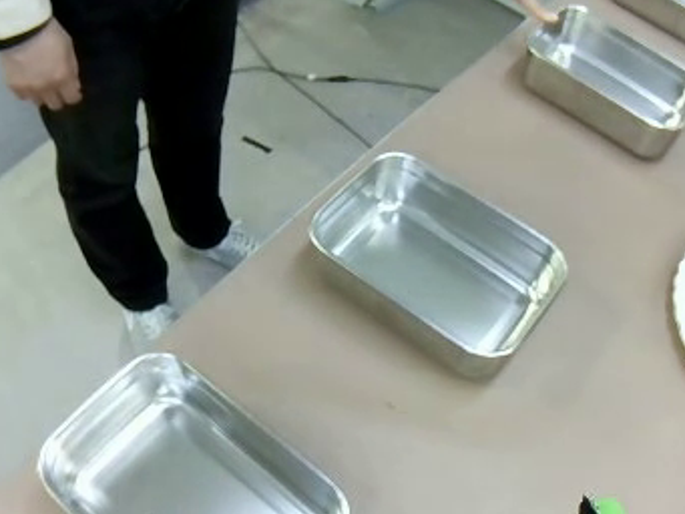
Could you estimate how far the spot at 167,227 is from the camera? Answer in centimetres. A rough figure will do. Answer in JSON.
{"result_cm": 174}
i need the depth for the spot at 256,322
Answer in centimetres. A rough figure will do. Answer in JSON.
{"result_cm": 56}
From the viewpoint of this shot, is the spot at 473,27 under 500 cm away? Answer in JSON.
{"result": true}
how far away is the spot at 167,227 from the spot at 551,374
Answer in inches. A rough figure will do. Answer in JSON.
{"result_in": 52}
